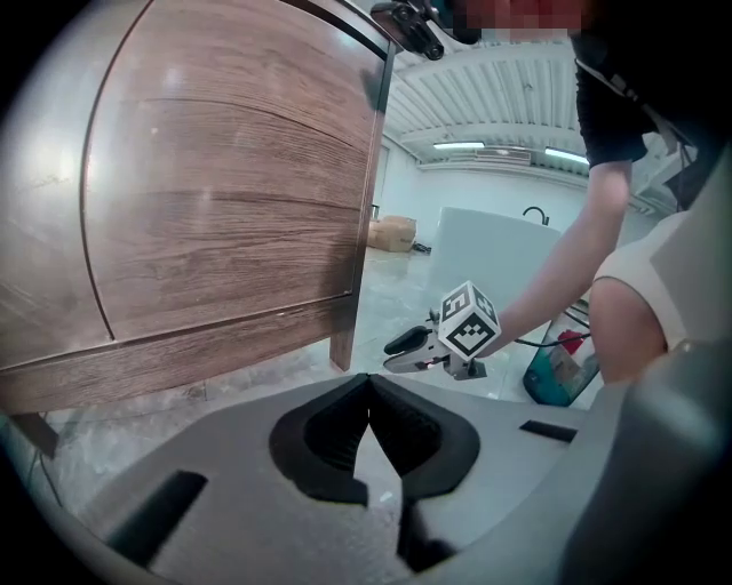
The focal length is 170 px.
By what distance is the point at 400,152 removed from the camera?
3.916 meters

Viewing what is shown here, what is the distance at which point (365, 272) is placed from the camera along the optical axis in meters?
1.353

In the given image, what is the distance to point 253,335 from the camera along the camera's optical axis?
221 millimetres

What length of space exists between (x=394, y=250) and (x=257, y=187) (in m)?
3.069

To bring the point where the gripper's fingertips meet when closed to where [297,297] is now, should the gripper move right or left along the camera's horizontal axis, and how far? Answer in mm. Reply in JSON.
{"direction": "left", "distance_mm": 115}

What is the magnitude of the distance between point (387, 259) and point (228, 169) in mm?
1955

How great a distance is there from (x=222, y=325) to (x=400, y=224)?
319.7cm

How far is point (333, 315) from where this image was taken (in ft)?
1.053

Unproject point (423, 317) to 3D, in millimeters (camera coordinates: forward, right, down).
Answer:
(793, 269, 126)

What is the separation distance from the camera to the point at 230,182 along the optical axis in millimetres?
139

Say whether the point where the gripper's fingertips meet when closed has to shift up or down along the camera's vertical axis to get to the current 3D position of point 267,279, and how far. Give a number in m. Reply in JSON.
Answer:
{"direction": "up", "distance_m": 0.069}

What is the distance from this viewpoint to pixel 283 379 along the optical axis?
34.8cm

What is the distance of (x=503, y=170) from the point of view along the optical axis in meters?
2.968

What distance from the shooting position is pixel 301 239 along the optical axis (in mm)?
225

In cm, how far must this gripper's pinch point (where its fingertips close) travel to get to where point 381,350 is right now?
44.0

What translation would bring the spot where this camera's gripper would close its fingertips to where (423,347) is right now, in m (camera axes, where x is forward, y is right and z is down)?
(0.155, 0.084, 0.040)

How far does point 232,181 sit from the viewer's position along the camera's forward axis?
140 mm

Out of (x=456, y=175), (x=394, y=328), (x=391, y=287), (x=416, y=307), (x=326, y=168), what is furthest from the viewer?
(x=456, y=175)

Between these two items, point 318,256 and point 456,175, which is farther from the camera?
point 456,175

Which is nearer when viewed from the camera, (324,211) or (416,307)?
(324,211)

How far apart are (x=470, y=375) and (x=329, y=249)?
318 millimetres

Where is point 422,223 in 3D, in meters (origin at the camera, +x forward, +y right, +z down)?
(4.901, 1.681, -2.053)

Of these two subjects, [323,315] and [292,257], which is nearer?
[292,257]

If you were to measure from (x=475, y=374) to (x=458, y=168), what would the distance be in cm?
542.8

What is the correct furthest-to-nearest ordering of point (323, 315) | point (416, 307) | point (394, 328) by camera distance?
point (416, 307), point (394, 328), point (323, 315)

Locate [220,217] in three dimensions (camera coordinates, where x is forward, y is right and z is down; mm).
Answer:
(146, -161, -80)

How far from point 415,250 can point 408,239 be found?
95.1cm
